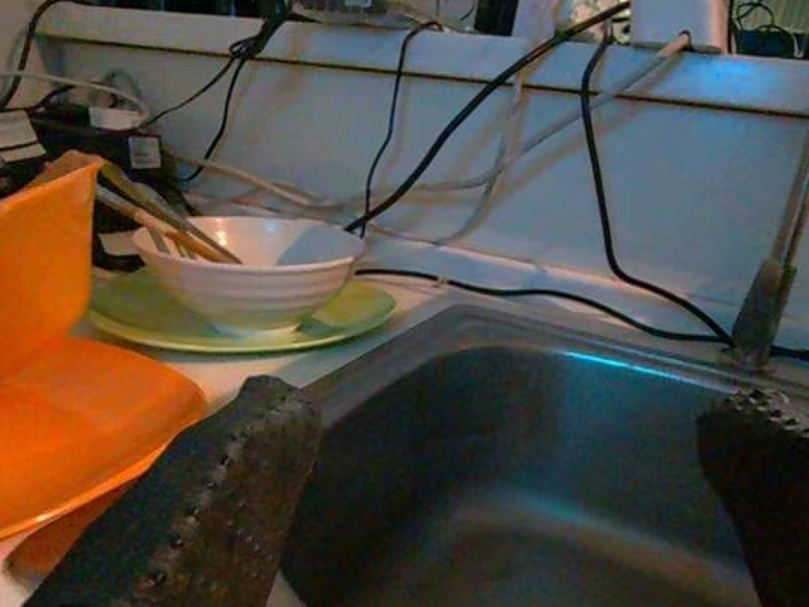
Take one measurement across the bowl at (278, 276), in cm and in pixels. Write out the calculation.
True size ≈ 12.3 cm
Edges: (156, 276), (349, 276)
Size in the image = 349 - 156 = 193 px
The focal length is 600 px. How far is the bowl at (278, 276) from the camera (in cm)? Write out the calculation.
Depth = focal length · true size / size in the image = 600 · 12.3 / 193 = 38.2 cm
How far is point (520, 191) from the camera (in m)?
0.561
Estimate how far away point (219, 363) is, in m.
0.390
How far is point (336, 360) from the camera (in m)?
0.425
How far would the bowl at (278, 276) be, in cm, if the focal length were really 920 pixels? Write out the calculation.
Depth = focal length · true size / size in the image = 920 · 12.3 / 193 = 58.6 cm
